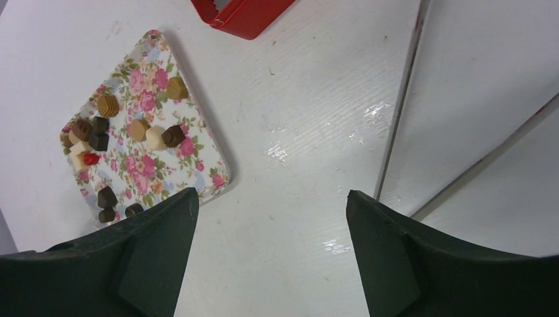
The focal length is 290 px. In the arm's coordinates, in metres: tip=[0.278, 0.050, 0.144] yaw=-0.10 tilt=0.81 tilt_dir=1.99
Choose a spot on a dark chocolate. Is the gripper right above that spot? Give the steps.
Dark chocolate: pixel (173, 137)
Where the gripper would land: (342, 152)
Error right in the image ~ -0.204 m
Error up in the image ~ 0.006 m
Image right, in the arm's axes = (cos(yaw), sin(yaw)) = (cos(-0.10), sin(-0.10)) = (0.995, -0.100)
Image up, in the arm's axes = (-sin(yaw), cos(yaw)) = (0.100, 0.995)
Move = error right * image right + error up * image up = -0.204 * (0.995, -0.100) + 0.006 * (0.100, 0.995) = (-0.202, 0.026) m
New position = tip + move = (0.278, 0.050) + (-0.202, 0.026) = (0.076, 0.076) m
Length of the move = sqrt((-0.202)**2 + 0.026**2) = 0.204 m
Lined up (within 0.02 m)? 0.204 >= 0.02, so no
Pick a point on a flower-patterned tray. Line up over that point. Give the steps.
Flower-patterned tray: pixel (146, 174)
Where the gripper would land: (342, 152)
Error right in the image ~ -0.275 m
Error up in the image ~ -0.053 m
Image right, in the arm's axes = (cos(yaw), sin(yaw)) = (cos(-0.10), sin(-0.10)) = (0.995, -0.100)
Image up, in the arm's axes = (-sin(yaw), cos(yaw)) = (0.100, 0.995)
Move = error right * image right + error up * image up = -0.275 * (0.995, -0.100) + (-0.053) * (0.100, 0.995) = (-0.279, -0.025) m
New position = tip + move = (0.278, 0.050) + (-0.279, -0.025) = (-0.001, 0.025) m
Length of the move = sqrt((-0.279)**2 + (-0.025)**2) = 0.280 m
Lined up before the move (within 0.02 m)? 0.280 >= 0.02, so no
